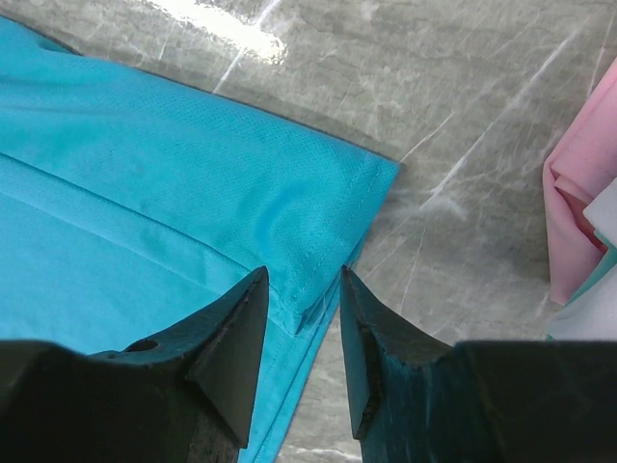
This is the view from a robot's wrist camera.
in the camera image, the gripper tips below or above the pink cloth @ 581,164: Below
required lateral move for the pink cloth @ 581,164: Right
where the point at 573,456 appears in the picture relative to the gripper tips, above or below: Below
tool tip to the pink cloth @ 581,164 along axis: 40 mm
